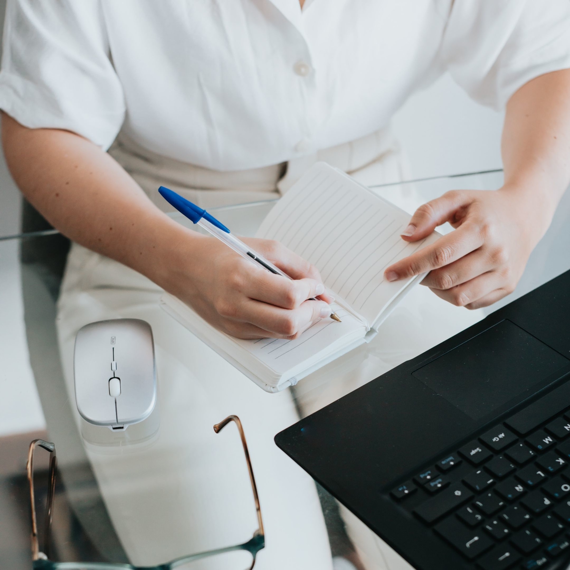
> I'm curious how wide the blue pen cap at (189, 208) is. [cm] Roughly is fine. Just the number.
1
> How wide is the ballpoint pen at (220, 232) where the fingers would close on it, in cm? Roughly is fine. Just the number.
1
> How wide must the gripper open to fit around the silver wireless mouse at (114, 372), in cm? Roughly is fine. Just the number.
6
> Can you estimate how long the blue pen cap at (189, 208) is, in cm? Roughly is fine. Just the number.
6
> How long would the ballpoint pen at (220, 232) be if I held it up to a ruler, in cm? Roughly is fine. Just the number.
16
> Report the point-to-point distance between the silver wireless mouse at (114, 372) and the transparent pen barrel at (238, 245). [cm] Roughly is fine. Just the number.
13
